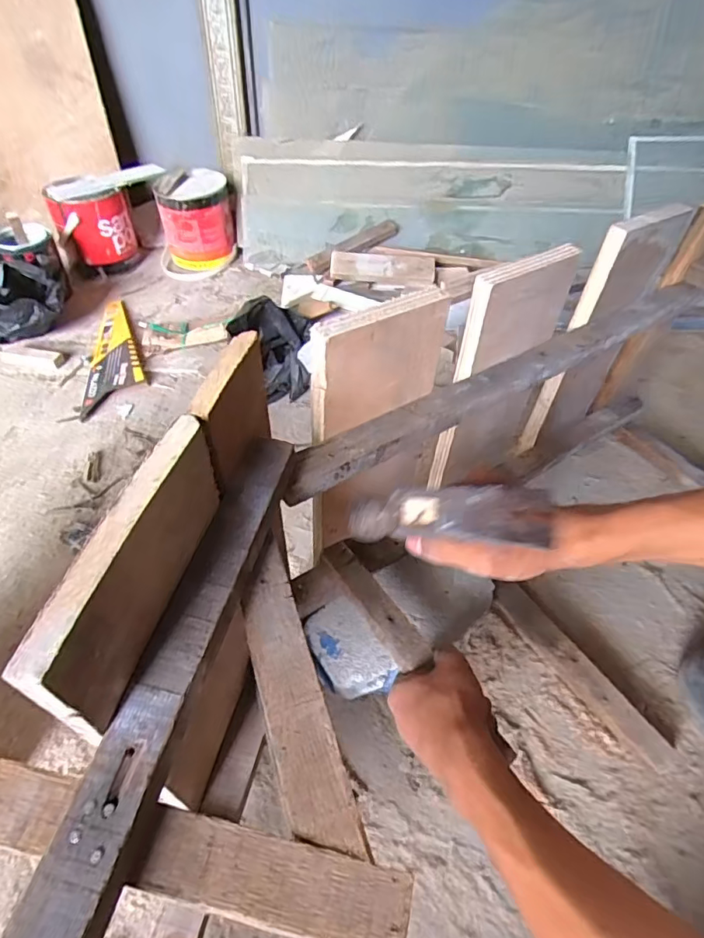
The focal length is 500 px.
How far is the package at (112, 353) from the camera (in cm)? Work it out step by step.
Opposite edges: (109, 303), (85, 420)
Physical size ~ 21.2 cm
Apparent size = sqrt((109 - 85)**2 + (420 - 303)**2) = 119 px
Distance from the camera = focal length * physical size / apparent size = 500 * 21.2 / 119 = 89.1 cm
